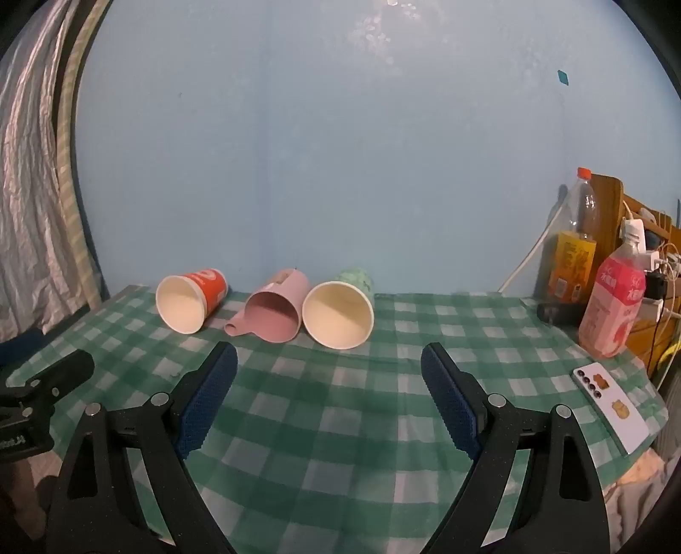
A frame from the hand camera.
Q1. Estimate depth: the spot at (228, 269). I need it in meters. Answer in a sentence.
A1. The spot at (228, 269) lies at roughly 0.460 m from the camera.

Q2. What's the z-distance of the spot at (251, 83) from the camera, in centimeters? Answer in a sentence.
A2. Looking through the camera, the spot at (251, 83) is about 33.4 cm away.

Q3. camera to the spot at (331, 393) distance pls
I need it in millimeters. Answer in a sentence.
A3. Seen from the camera, the spot at (331, 393) lies at a depth of 249 mm.

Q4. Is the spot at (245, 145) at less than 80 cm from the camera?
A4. Yes

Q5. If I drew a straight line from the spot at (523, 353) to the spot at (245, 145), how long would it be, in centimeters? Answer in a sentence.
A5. Going straight from the spot at (523, 353) to the spot at (245, 145) covers 52.0 cm.

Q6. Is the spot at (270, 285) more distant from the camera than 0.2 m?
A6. Yes

